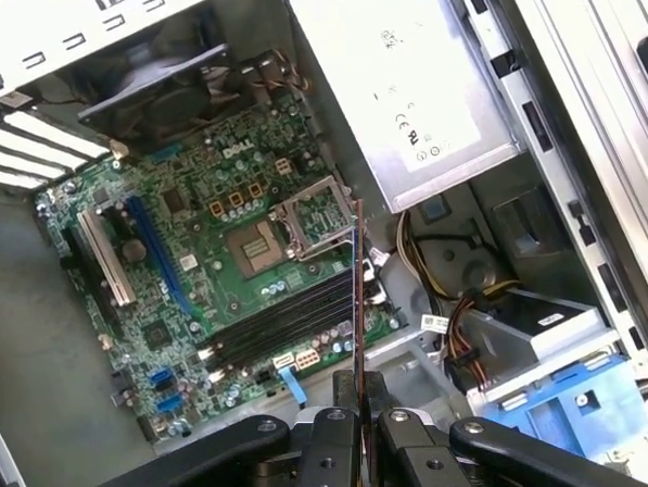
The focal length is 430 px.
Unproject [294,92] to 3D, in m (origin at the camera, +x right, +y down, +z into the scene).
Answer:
(-0.025, -0.130, 0.375)

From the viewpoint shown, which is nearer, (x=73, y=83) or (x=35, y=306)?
(x=73, y=83)

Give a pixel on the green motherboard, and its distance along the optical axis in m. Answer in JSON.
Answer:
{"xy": [198, 270], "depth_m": 0.373}

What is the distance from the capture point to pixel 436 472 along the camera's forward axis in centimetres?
8.5

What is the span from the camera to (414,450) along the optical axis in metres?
0.095

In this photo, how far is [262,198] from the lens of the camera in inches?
14.64

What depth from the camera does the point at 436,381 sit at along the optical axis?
0.321 metres

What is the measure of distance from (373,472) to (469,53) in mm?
209

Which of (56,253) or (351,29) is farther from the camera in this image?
(56,253)

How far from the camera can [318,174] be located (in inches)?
14.61

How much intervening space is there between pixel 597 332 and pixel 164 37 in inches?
11.08

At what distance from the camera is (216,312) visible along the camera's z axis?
1.220 ft

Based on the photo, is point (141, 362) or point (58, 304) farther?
point (141, 362)

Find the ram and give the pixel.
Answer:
[357, 297]

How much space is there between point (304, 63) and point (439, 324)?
0.219 m

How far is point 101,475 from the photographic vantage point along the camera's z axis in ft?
1.001

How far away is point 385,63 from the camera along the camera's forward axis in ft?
0.755

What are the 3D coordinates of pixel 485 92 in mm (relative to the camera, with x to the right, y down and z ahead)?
(87, -80, 229)

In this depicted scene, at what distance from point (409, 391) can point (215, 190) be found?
0.802 ft
